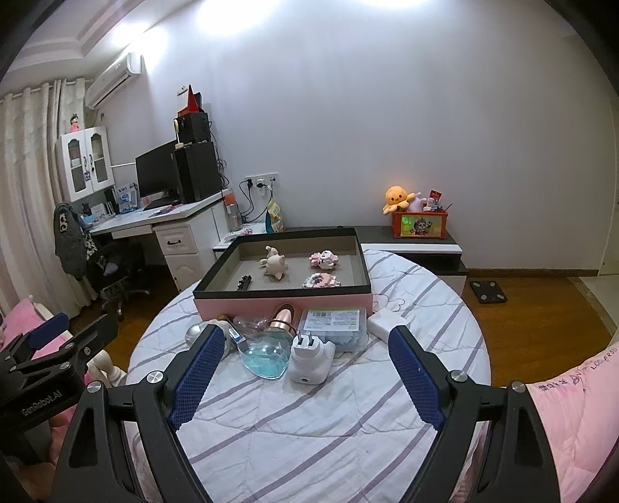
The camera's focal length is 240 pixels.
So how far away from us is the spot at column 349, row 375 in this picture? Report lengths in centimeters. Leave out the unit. 26.1
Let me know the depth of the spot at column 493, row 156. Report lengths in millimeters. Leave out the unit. 1092
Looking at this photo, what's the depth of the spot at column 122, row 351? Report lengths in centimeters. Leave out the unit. 122.2
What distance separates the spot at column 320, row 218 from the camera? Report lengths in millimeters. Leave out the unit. 1593
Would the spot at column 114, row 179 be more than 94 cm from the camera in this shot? yes
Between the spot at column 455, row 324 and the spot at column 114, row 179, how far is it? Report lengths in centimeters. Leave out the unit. 288.3
